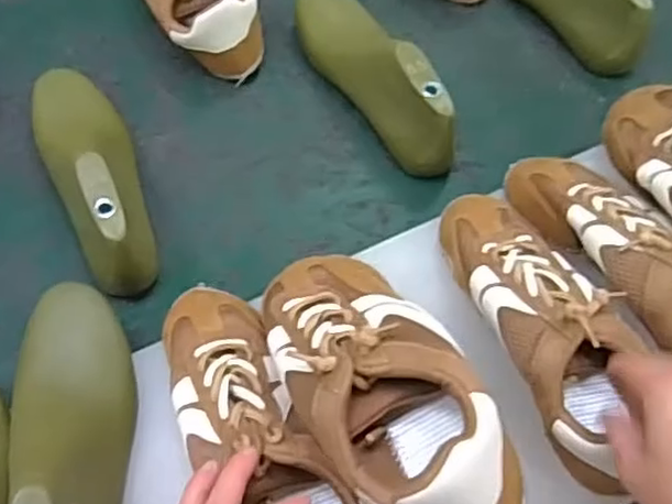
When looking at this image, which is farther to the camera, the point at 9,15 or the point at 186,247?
the point at 9,15

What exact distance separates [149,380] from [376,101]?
32.7cm

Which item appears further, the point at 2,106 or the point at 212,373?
the point at 2,106

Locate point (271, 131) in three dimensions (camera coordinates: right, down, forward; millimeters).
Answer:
(-64, -115, 693)

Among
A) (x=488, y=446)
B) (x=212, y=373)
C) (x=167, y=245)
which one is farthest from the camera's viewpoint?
(x=167, y=245)

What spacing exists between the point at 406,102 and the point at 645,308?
0.25m

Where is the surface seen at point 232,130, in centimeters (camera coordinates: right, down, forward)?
(-10.0, -11.6, 68.9)

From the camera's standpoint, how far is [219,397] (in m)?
0.44

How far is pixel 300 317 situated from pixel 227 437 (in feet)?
0.28

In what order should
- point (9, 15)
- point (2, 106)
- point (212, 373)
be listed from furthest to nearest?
point (9, 15) → point (2, 106) → point (212, 373)

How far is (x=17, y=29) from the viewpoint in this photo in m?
0.72

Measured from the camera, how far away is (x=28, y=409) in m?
0.43

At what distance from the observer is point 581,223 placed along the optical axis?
0.53 metres

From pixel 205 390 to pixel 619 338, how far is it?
263 millimetres

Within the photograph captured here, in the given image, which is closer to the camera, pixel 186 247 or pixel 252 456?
pixel 252 456

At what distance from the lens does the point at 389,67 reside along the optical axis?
637mm

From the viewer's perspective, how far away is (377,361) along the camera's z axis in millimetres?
395

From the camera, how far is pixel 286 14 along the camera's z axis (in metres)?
0.77

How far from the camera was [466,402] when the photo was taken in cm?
37.0

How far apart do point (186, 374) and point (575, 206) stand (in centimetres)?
30.0

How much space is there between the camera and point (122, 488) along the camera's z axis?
0.45 metres

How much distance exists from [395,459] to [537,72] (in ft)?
1.57

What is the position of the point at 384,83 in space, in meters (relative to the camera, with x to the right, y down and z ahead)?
(0.040, -0.147, 0.647)
